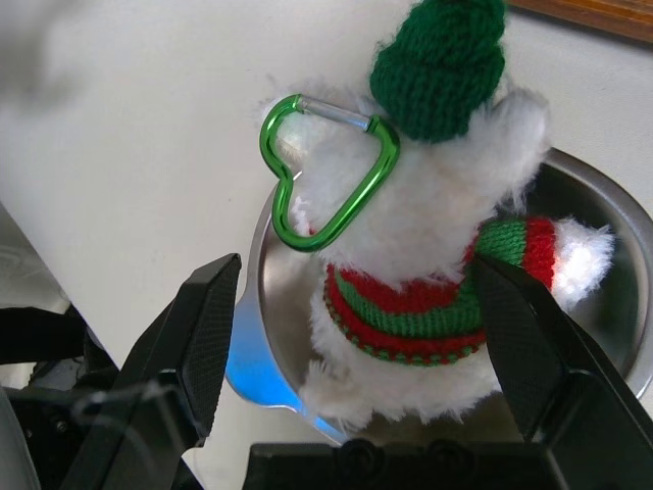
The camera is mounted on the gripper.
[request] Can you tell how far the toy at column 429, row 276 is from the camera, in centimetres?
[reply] Seen from the camera, the toy at column 429, row 276 lies at a depth of 11.1 cm.
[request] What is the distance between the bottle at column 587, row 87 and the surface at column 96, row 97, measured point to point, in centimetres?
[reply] No bottle in view, so I can't say.
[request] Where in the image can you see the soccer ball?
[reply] I can't tell, because I don't see any soccer ball.
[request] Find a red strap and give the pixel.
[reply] No red strap in view, so I can't say.
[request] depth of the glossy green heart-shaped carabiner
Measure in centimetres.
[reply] In camera coordinates, the glossy green heart-shaped carabiner has a depth of 10.8 cm.
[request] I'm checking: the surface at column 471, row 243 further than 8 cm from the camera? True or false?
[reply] true
